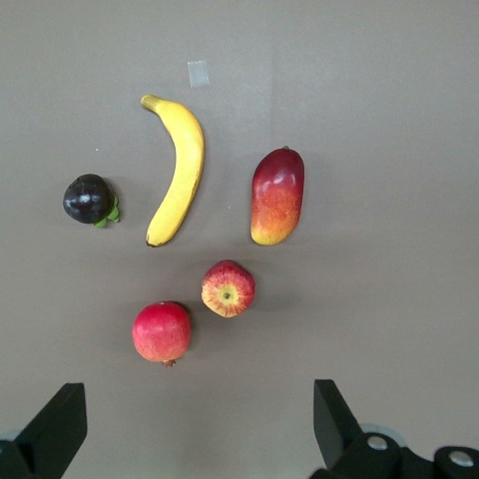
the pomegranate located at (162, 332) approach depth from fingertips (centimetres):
31.3
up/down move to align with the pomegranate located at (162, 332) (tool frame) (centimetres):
down: 7.6
